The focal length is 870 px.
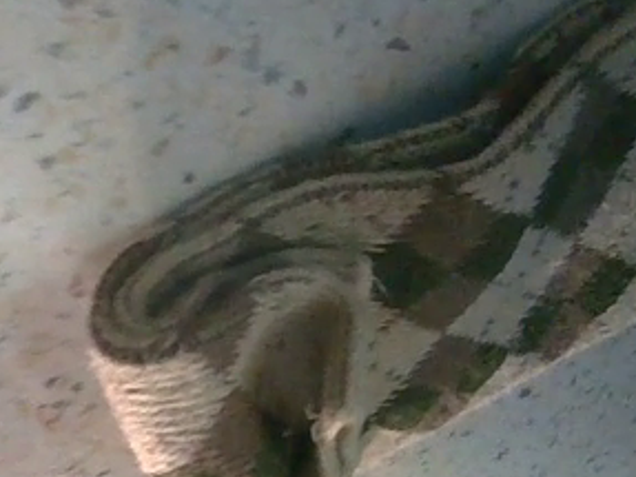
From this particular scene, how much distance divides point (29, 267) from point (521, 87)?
2.90 inches

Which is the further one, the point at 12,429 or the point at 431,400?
the point at 431,400

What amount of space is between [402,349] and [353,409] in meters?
0.01

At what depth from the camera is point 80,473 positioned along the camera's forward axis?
139 millimetres

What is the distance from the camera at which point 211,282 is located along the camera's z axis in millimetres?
111

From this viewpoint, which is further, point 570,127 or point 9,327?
point 570,127

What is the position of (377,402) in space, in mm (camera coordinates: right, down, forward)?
(10, 28, 150)

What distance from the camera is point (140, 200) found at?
0.361ft

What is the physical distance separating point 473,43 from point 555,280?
0.161 feet

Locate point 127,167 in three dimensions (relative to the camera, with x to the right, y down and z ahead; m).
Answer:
(-0.024, -0.009, 0.106)

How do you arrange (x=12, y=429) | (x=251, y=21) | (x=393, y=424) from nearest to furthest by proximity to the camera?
(x=251, y=21)
(x=12, y=429)
(x=393, y=424)

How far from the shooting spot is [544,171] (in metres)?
0.14

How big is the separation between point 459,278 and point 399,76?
1.38 inches

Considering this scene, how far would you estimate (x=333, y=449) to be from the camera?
0.452 ft

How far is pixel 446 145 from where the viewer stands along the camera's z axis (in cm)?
12.6

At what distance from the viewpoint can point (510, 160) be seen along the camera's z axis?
0.431 ft

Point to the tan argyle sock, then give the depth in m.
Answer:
(528, 209), 0.139 m

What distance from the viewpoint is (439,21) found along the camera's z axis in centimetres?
11.9
